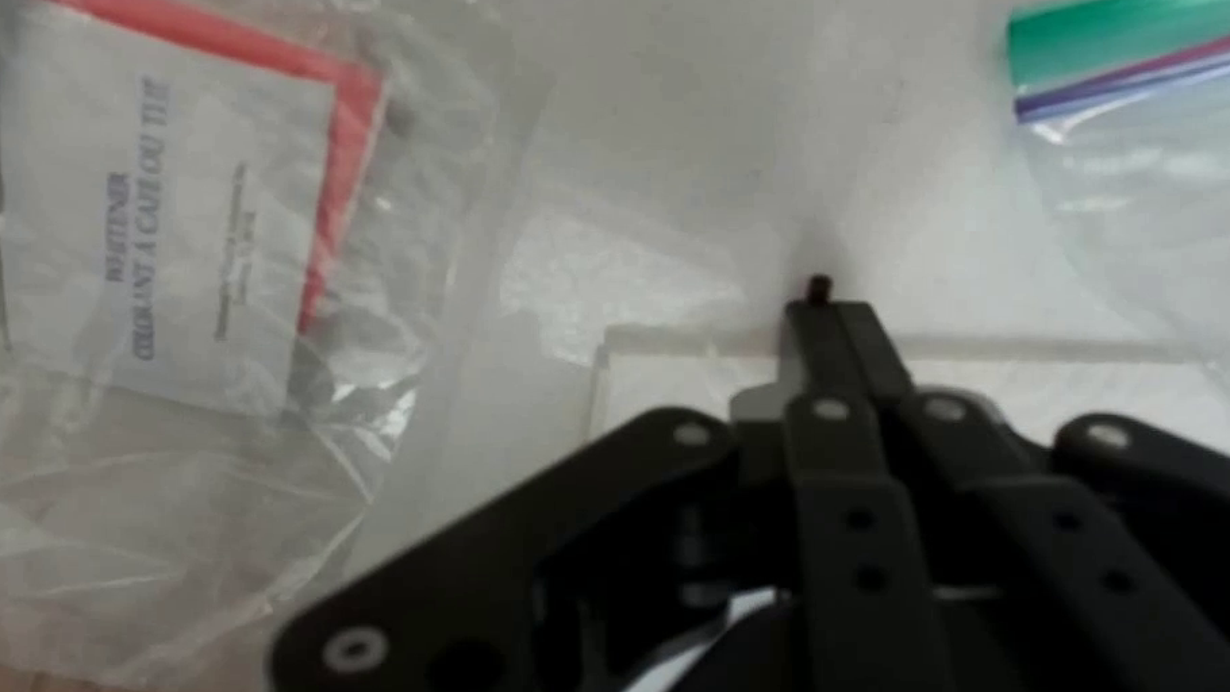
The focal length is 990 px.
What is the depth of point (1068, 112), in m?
0.152
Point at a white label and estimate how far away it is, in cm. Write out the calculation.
Location: (162, 139)
Edge pixels: (3, 181), (312, 234)
Apparent size = sqrt((312 - 3)**2 + (234 - 181)**2) = 314 px
Actual size ~ 4.2 cm
Distance = focal length * actual size / apparent size = 990 * 4.2 / 314 = 13.2 cm
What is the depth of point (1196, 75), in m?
0.151
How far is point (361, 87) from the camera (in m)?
0.136
